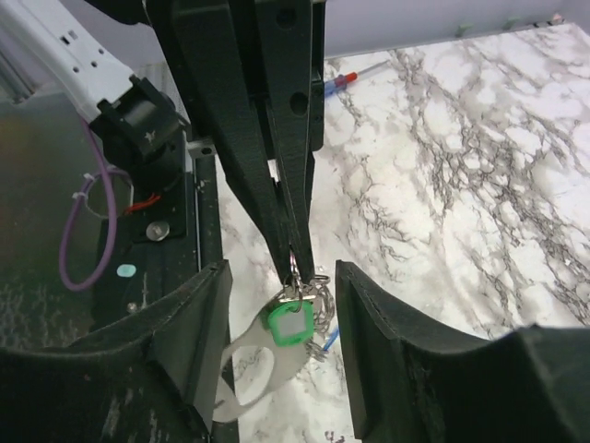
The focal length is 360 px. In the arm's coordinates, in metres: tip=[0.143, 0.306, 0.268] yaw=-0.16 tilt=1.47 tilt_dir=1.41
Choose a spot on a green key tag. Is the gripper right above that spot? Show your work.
Green key tag: pixel (291, 325)
Where the gripper would land: (287, 299)
Error right in the image ≈ 0.002 m
Error up in the image ≈ -0.010 m
Image right, in the arm's axes = (cos(yaw), sin(yaw)) = (cos(-0.16), sin(-0.16)) = (0.987, -0.159)
Image up, in the arm's axes = (-sin(yaw), cos(yaw)) = (0.159, 0.987)
Move = error right · image right + error up · image up = 0.002 · (0.987, -0.159) + (-0.010) · (0.159, 0.987) = (0.000, -0.010) m
Target = tip + move = (0.143, 0.306) + (0.000, -0.010) = (0.143, 0.296) m
Distance to move = √(0.000² + (-0.010)²) = 0.010 m
Lined up (within 0.02 m)? 0.010 < 0.02, so yes
